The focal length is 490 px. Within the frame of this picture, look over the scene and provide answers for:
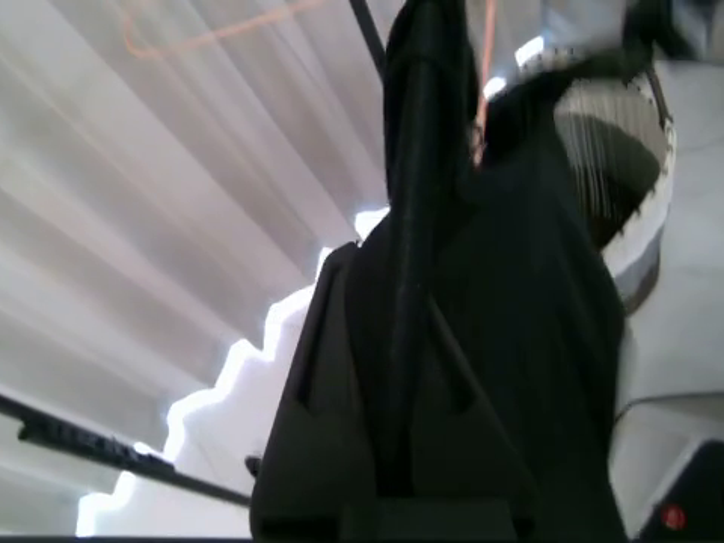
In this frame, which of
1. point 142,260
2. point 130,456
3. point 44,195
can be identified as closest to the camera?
point 130,456

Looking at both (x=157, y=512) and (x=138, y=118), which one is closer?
(x=138, y=118)

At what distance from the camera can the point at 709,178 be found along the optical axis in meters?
1.269

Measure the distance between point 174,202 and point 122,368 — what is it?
48.4cm

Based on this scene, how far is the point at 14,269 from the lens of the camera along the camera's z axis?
96.9 centimetres

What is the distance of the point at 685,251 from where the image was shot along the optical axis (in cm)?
119.0

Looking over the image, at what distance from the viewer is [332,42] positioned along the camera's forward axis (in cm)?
124.3

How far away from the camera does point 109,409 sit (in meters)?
1.277

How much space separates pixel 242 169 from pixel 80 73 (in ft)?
1.410

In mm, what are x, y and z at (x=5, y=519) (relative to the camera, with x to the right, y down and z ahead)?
(-944, 659, 1205)

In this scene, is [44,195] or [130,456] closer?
[130,456]

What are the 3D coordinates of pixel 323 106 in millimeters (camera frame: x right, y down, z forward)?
(-105, -442, 1307)

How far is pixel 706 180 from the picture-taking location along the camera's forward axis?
4.164 ft

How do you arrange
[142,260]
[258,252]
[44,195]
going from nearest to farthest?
[44,195], [142,260], [258,252]

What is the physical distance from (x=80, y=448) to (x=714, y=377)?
1.163 metres

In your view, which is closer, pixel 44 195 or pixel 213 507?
pixel 44 195

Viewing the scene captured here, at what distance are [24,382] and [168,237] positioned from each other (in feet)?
1.568

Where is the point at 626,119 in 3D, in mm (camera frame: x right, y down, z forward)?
(513, -295, 990)

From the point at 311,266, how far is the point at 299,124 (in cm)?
44.5

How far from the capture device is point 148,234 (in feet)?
3.739

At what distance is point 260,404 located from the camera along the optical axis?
1.359 metres

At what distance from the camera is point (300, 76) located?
1223mm

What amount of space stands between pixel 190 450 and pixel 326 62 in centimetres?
112.5
